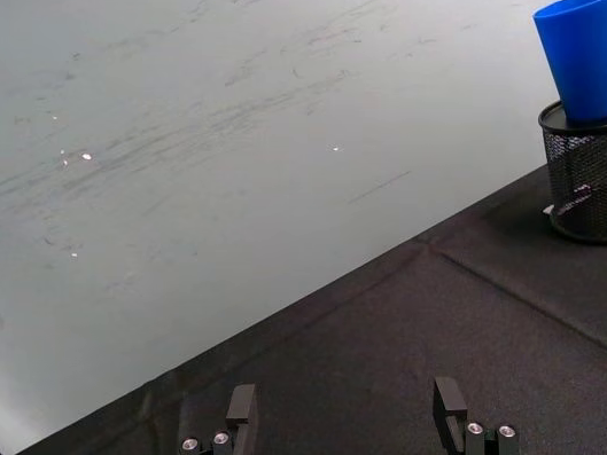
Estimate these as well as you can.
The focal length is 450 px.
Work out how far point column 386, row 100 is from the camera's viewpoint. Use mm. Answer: 687
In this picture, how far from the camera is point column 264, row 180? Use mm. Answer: 680
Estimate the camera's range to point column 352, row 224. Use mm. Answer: 740
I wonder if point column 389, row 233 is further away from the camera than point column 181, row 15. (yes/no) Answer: Yes
